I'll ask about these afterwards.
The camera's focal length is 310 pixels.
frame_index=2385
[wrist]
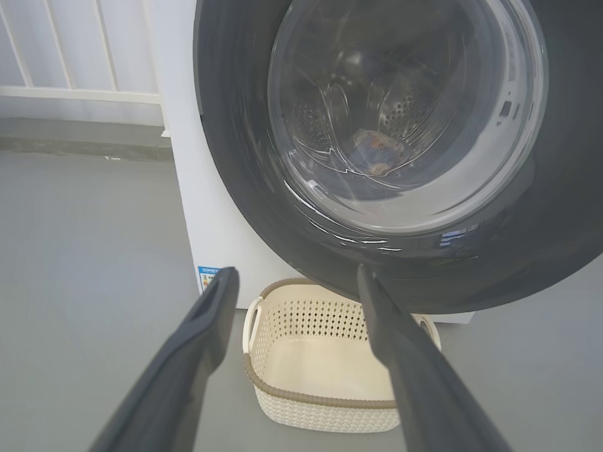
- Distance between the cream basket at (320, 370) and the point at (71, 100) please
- 1172 millimeters.
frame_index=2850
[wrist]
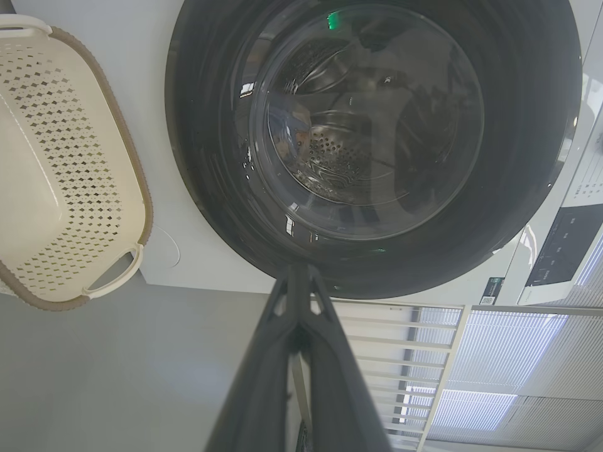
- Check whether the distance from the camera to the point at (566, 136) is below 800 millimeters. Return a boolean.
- True
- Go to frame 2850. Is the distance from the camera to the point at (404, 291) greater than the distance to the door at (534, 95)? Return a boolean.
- True
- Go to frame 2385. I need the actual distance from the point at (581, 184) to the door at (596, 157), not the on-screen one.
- 25 millimeters.
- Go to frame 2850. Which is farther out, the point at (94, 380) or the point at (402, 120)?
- The point at (94, 380).
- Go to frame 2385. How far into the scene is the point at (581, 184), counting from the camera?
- 255 millimeters.
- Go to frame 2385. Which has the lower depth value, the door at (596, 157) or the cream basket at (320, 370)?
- The door.
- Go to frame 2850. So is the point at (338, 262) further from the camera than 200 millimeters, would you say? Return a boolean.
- True
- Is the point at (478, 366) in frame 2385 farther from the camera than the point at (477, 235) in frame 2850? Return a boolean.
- True
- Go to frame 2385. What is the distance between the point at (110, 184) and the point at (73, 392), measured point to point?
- 658 millimeters.
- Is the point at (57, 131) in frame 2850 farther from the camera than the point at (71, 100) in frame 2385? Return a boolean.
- False
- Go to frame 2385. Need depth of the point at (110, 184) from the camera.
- 924 millimeters.
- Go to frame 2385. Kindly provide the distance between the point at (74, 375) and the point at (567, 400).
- 794 millimeters.
